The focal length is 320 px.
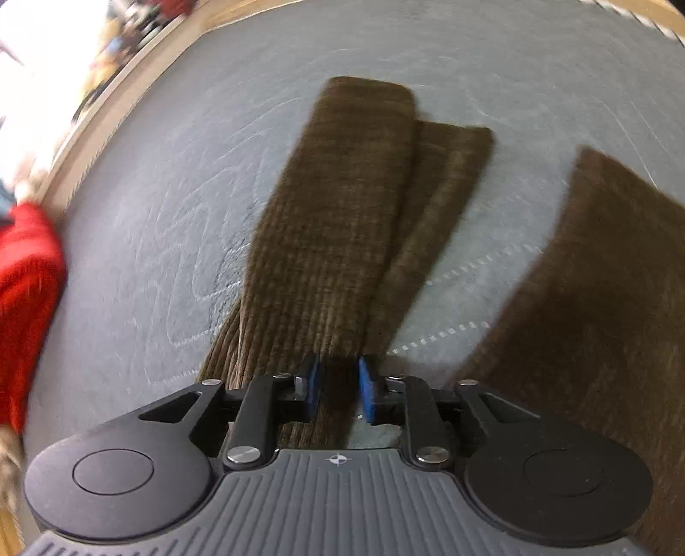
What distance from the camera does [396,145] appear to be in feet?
0.527

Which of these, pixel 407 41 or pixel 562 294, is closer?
pixel 562 294

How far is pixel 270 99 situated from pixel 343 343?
31.5 cm

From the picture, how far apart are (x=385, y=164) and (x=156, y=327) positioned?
0.813 ft

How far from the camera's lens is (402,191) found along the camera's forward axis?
158 mm

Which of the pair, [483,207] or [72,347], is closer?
[483,207]

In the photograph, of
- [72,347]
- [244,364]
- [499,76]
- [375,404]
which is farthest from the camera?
[72,347]

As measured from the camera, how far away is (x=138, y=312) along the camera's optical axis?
291 mm

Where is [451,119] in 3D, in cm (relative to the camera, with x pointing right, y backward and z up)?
(7.8, -19.4, 11.7)

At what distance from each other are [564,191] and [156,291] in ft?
1.137

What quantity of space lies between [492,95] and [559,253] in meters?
0.136

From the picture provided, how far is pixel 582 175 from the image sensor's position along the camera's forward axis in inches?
5.42

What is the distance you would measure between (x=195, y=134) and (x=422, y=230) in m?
0.391

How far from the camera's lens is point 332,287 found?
0.145 m

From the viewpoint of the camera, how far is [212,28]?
765 mm

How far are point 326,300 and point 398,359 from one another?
4.3cm

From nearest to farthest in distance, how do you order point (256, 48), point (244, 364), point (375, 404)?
point (375, 404) < point (244, 364) < point (256, 48)

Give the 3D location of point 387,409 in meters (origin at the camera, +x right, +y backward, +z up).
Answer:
(0.013, -0.087, -0.035)

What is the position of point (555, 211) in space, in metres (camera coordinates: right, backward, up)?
(0.116, -0.142, 0.041)

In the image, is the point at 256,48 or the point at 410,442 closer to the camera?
the point at 410,442

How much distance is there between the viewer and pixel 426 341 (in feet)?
0.503

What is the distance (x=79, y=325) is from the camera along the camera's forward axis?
0.379 m

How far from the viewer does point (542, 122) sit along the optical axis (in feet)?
0.528
